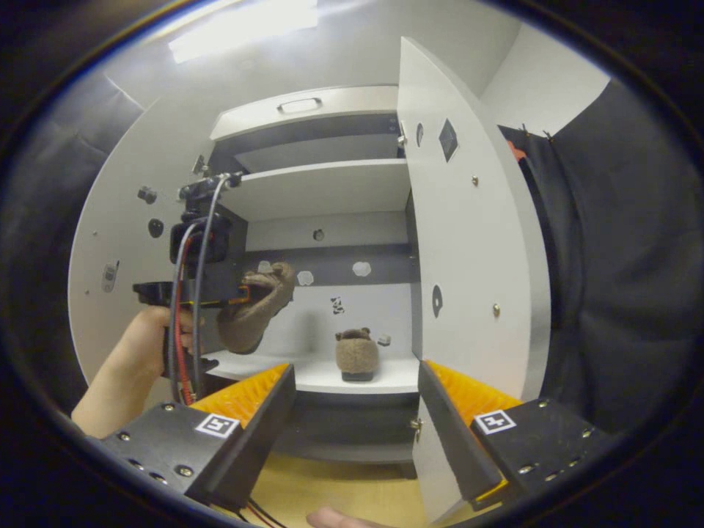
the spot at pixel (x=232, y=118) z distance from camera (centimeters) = 47.5
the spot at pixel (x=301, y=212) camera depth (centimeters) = 66.7
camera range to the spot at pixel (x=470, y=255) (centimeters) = 16.2
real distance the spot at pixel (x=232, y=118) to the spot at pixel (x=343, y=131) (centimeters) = 32.7
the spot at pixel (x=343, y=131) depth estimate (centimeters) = 50.9
